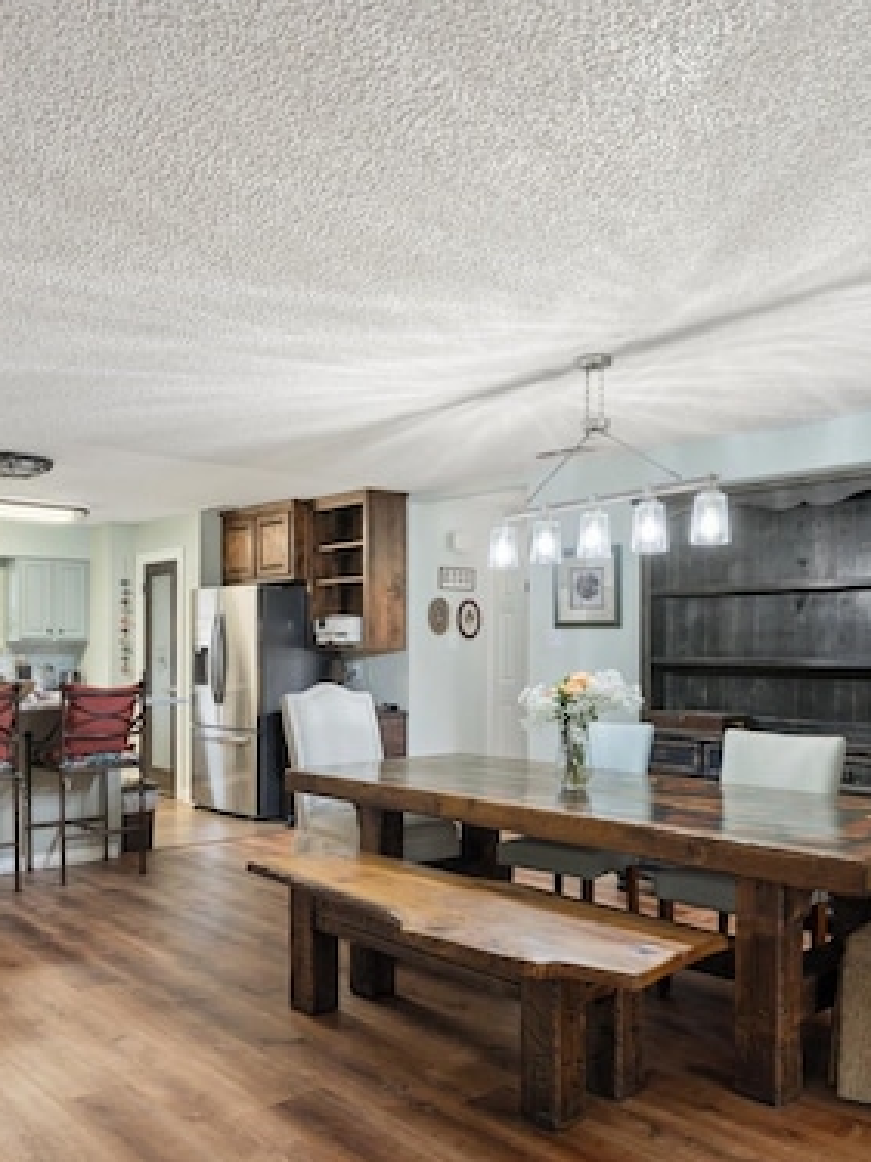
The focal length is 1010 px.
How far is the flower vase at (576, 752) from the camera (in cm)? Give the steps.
Endpoints: (573, 719), (573, 796)
Actual size ≈ 26.5 cm
Size in the image = 796 − 719 = 77 px
Distance = focal length × actual size / size in the image = 1010 × 26.5 / 77 = 347.6 cm
